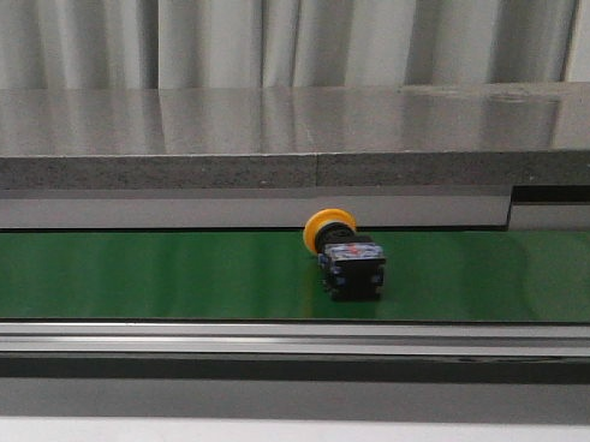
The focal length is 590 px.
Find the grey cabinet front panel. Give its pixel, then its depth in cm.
(369, 211), 68.0 cm
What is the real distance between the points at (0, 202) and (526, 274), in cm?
56.0
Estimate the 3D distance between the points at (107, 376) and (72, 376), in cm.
2.5
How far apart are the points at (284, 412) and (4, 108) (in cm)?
117.1
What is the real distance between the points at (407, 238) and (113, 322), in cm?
24.5
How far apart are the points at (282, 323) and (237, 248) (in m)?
0.119
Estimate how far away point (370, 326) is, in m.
0.352
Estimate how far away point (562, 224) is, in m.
0.676
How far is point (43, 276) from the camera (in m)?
0.415
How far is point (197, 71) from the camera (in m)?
1.260
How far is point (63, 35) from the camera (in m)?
1.244
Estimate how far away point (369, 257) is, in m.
0.369
